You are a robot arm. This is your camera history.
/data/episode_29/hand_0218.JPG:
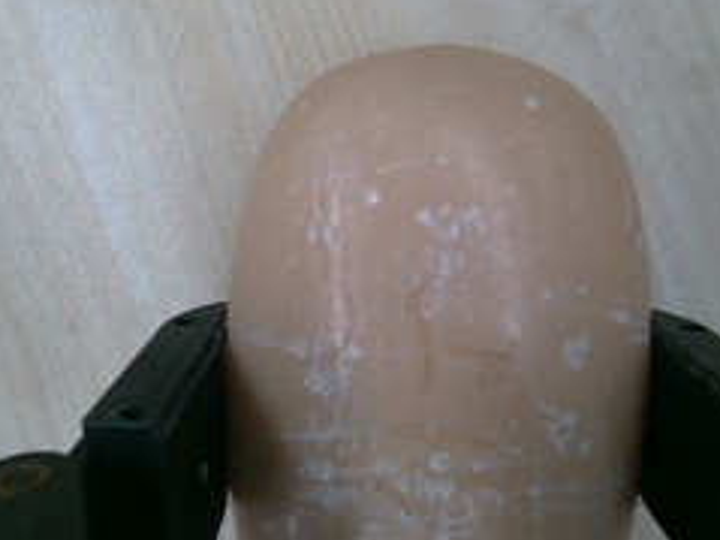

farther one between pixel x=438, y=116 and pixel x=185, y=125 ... Pixel x=185, y=125.
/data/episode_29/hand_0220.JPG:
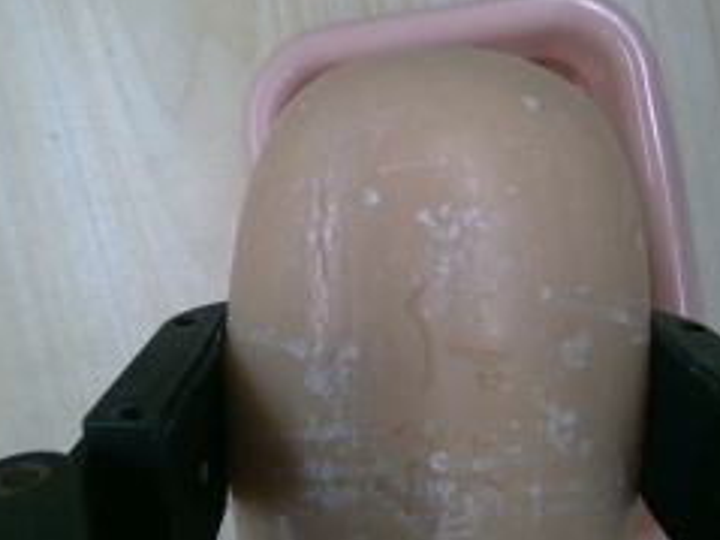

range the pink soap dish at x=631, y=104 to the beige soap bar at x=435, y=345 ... 8.6 cm.
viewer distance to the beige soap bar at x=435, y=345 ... 6.6 cm.
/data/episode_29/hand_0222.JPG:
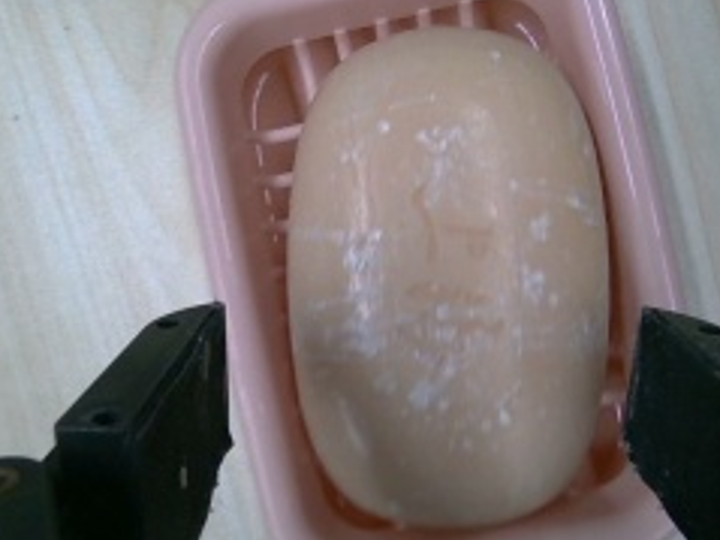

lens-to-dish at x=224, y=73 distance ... 12.4 cm.
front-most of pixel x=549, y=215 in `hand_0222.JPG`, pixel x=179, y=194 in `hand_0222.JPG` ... Pixel x=549, y=215 in `hand_0222.JPG`.
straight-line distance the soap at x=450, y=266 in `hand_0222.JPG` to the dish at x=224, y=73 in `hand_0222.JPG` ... 5.7 cm.
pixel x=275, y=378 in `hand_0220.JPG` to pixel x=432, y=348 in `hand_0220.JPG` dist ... 1.8 cm.
